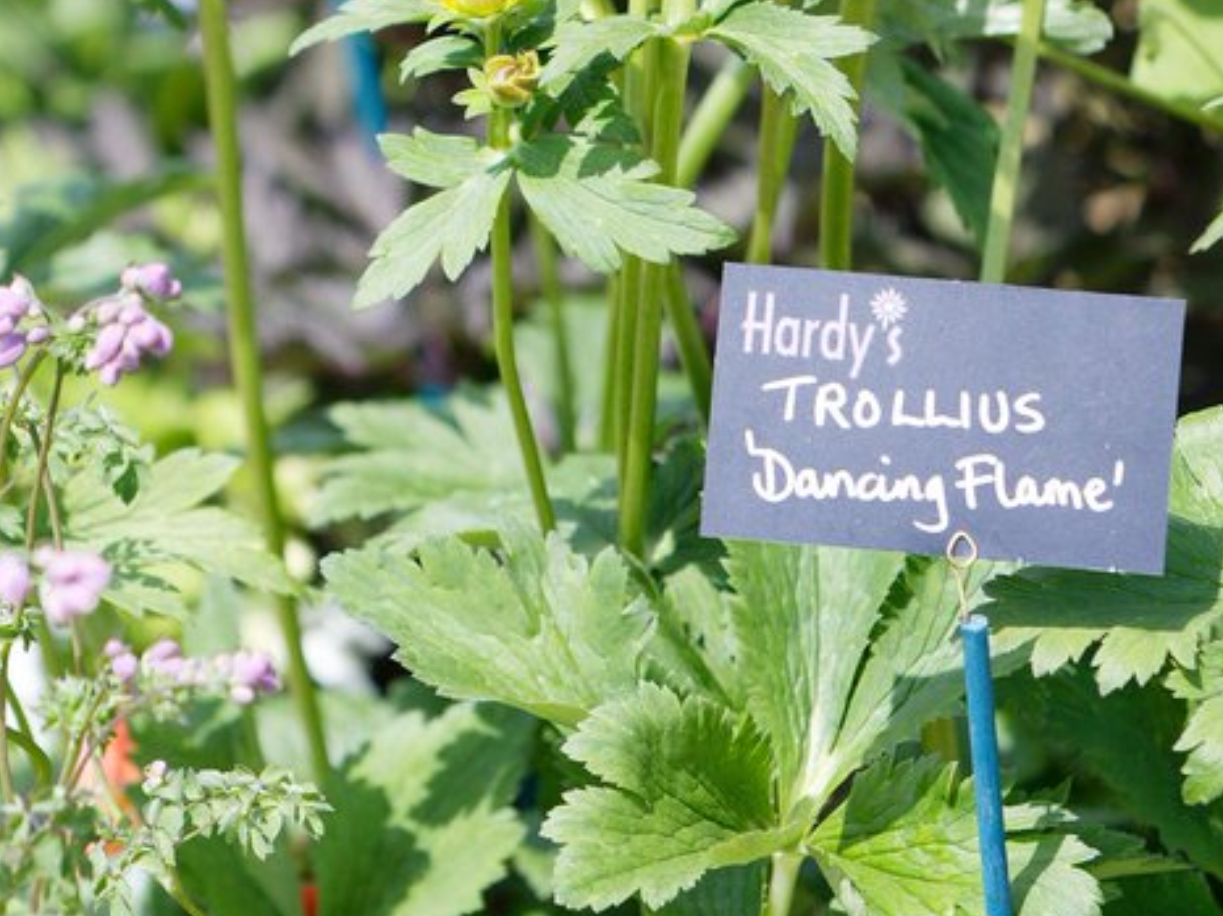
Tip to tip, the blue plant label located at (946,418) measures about 104 millimeters.
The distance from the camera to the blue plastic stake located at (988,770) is 944 millimeters.
